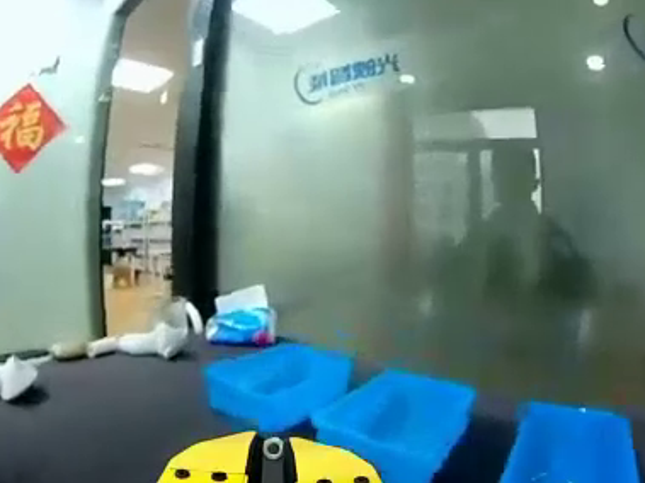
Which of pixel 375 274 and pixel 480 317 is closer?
pixel 480 317

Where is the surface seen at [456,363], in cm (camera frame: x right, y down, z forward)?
(21.7, 18.6, 51.9)

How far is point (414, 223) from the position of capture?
22.46 inches

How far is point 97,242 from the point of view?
149.2 cm

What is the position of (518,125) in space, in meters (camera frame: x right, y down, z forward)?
(0.292, -0.174, 0.458)

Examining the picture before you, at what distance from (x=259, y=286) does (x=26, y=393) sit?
1.543 ft

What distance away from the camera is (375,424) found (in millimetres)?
373

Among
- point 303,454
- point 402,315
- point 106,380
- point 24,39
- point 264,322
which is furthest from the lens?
point 24,39

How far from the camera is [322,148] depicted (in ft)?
2.237

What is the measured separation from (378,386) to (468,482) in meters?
0.161

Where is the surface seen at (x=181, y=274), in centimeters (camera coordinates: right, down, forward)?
(-36.7, 8.5, 88.8)

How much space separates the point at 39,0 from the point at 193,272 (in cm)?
177.7

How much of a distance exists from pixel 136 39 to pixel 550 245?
1.842m

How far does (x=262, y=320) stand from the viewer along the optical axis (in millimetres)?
654

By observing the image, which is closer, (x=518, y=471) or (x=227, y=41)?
(x=518, y=471)

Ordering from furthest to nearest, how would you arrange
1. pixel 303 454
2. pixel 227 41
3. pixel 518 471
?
pixel 227 41 > pixel 518 471 > pixel 303 454

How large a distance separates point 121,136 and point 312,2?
1.197 meters

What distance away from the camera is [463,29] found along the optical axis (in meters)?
0.493

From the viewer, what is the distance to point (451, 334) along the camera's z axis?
527mm

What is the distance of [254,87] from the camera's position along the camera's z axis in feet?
2.636

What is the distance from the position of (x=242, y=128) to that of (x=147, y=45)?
1.007 m

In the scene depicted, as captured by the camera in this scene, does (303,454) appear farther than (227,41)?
No

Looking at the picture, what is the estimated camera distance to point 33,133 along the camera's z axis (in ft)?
4.013
